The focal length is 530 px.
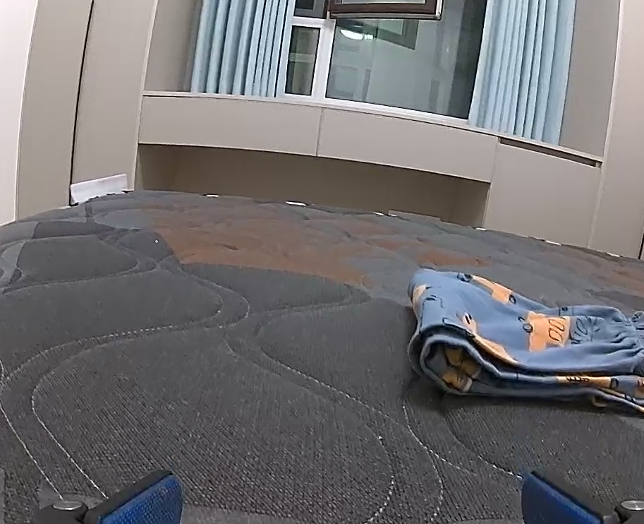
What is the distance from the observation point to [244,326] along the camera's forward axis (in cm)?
43.8

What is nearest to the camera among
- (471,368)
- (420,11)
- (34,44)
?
(471,368)

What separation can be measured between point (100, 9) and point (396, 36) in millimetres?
1502

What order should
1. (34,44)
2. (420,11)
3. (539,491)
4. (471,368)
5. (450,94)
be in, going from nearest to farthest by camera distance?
(539,491) < (471,368) < (34,44) < (420,11) < (450,94)

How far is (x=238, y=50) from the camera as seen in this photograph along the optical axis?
7.487 ft

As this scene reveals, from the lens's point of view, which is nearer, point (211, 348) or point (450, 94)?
point (211, 348)

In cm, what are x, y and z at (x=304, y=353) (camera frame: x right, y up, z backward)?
(-1.3, -6.8, -39.4)

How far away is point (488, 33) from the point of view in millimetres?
2264

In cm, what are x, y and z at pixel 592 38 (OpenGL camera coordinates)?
(119.9, 107.6, -205.4)

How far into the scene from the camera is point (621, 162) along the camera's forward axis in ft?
6.341

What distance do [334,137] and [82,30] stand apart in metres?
1.118

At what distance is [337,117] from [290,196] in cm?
52.4

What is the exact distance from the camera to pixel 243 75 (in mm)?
2305

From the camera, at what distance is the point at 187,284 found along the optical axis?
55.1 centimetres

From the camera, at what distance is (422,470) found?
0.806 ft

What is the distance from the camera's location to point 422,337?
0.341 m

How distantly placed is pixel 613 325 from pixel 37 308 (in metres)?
0.507

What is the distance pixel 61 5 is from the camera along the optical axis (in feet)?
5.922

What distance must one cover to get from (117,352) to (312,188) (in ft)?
6.645

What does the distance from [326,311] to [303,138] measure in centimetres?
151.4

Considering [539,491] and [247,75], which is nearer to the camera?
[539,491]

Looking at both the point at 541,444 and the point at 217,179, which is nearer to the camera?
the point at 541,444

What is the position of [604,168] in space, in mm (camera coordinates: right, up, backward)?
(1138, 422, -1938)
